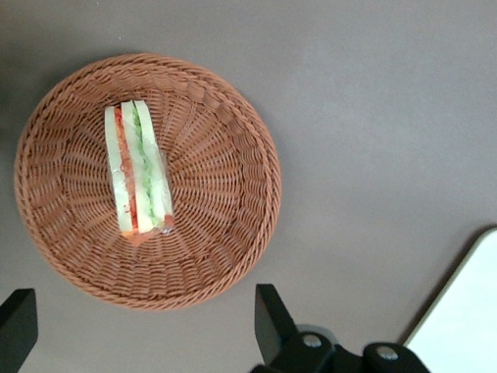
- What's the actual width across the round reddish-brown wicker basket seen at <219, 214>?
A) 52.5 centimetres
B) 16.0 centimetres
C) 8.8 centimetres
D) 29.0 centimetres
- D
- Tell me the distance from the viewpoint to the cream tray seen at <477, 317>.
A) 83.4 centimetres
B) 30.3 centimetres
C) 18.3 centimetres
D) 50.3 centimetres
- D
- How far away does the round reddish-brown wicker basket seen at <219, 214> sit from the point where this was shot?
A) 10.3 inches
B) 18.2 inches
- B
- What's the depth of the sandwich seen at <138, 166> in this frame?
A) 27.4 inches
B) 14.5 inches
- B
